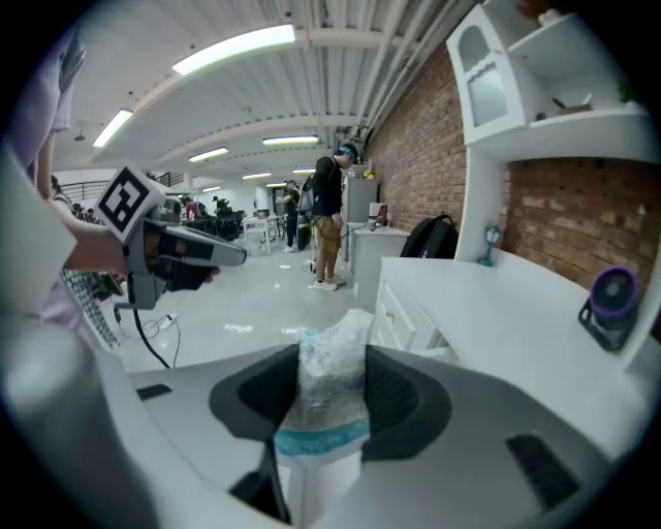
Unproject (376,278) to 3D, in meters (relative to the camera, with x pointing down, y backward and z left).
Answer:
(0.131, -1.552, -0.463)

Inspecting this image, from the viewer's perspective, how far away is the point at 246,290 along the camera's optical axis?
1.794 metres

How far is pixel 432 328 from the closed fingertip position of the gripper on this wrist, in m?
0.273

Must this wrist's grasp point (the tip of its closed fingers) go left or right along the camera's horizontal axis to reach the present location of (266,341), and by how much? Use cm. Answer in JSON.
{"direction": "left", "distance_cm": 48.8}

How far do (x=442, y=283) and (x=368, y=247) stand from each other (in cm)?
107.6

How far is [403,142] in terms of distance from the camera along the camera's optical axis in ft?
4.996

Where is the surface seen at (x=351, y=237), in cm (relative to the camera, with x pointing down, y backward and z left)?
(-42.4, -227.5, -30.5)

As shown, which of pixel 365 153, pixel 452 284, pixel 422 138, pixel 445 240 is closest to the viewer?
pixel 452 284

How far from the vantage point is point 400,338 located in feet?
1.350

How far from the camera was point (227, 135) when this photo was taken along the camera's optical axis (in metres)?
2.357

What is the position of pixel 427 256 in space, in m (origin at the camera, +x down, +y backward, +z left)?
(-0.050, -0.797, -0.541)

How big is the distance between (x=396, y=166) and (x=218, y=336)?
9.062 ft

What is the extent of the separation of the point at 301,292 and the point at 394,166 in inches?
83.17

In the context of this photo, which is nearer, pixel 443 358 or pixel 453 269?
pixel 443 358

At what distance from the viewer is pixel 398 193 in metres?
1.830

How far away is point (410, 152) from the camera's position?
1.402 metres

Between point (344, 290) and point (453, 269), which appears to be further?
point (344, 290)

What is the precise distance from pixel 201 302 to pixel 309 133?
12.555 feet

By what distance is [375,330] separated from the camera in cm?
67.4

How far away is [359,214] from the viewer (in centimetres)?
263.4

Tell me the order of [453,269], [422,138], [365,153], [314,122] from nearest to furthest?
[453,269] → [422,138] → [314,122] → [365,153]

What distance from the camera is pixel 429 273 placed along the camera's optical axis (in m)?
0.471

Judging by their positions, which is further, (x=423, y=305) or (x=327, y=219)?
(x=327, y=219)

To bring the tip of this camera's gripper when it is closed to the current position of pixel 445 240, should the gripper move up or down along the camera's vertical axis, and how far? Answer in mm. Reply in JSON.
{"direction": "up", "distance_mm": 180}

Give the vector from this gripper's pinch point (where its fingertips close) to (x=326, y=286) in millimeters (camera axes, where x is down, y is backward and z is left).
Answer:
(200, -1740, 44)

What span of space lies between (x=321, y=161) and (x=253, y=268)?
2036 mm

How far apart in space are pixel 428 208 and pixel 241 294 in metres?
2.188
